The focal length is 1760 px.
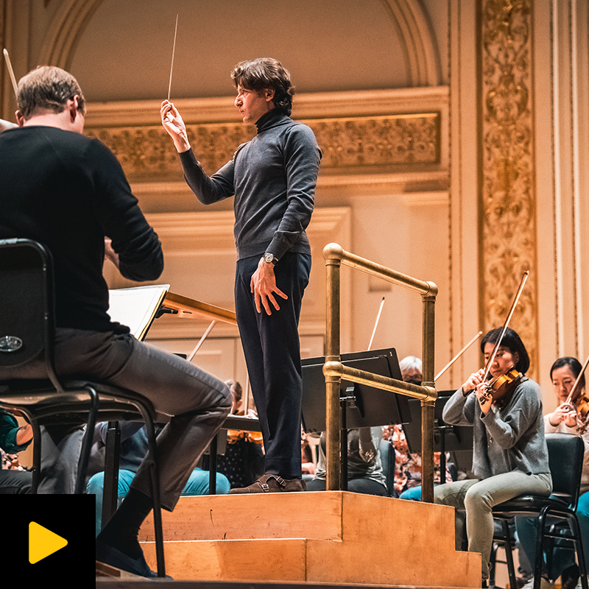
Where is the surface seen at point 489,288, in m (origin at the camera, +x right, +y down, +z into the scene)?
(1.33, -0.04, 11.98)

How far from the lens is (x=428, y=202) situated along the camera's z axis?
12.4m

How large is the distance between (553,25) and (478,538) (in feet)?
20.5

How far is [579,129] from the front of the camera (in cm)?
1188

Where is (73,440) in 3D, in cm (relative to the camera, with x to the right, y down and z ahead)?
(-59, 39, 469)

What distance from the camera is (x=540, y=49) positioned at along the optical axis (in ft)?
40.2

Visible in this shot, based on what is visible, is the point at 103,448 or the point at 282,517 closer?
the point at 282,517

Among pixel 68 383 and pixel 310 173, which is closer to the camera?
pixel 68 383

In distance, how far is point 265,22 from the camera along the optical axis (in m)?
13.3

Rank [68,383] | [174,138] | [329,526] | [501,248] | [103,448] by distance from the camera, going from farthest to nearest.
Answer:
[501,248] → [103,448] → [174,138] → [329,526] → [68,383]

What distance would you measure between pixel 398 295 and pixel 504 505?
5501 millimetres

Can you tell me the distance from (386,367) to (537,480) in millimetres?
944

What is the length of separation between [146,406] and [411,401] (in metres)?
4.16

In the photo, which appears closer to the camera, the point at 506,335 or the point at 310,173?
the point at 310,173

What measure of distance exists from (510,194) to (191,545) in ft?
26.1

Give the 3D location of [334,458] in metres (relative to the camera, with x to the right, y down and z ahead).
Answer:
(0.11, 0.45, 4.80)

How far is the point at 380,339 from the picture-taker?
12180 millimetres

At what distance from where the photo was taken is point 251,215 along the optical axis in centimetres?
529

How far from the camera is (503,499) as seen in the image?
22.6ft

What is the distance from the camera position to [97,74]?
44.1 feet

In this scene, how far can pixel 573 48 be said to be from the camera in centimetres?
1206

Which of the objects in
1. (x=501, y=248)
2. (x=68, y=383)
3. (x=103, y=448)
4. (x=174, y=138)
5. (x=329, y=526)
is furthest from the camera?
(x=501, y=248)

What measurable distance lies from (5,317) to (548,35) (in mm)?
9284
